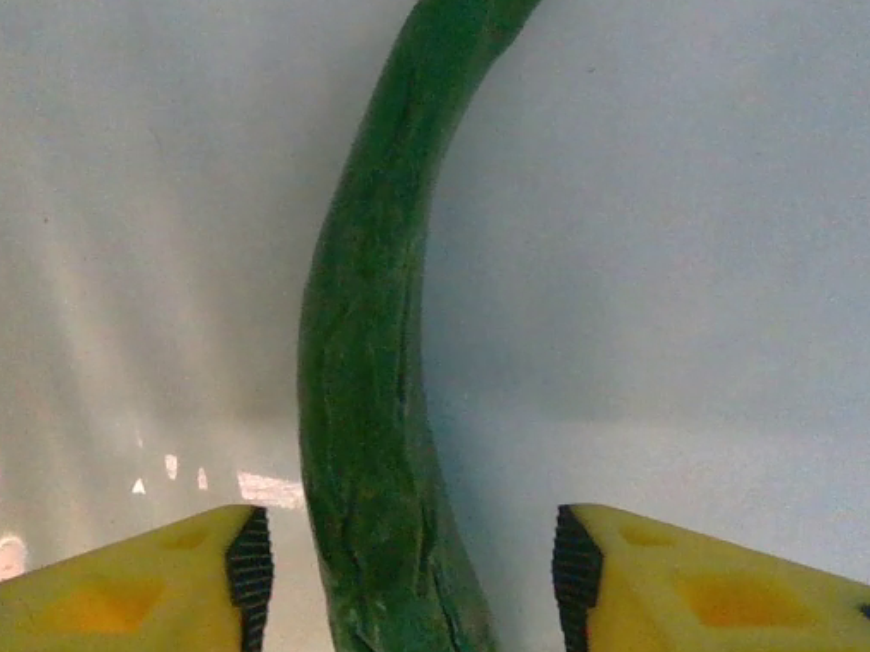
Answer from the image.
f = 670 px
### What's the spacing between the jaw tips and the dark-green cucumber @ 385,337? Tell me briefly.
Right now, the dark-green cucumber @ 385,337 is 2.9 cm from the gripper tips.

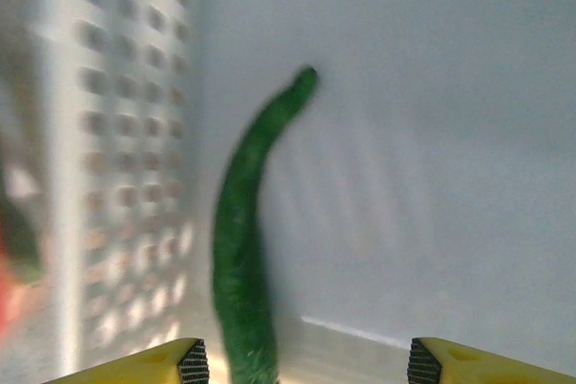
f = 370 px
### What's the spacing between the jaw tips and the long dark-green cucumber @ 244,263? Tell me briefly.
Right now, the long dark-green cucumber @ 244,263 is 9.2 cm from the gripper tips.

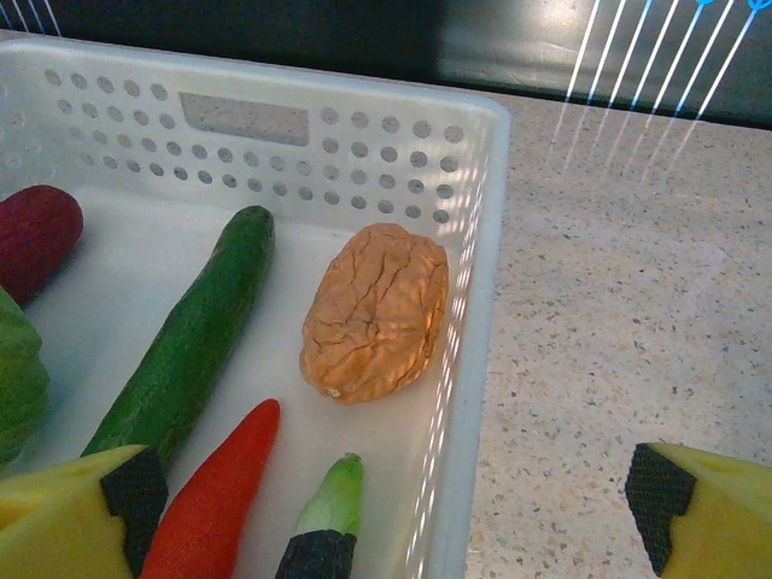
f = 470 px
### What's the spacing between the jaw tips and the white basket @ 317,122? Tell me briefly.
Right now, the white basket @ 317,122 is 18.2 cm from the gripper tips.

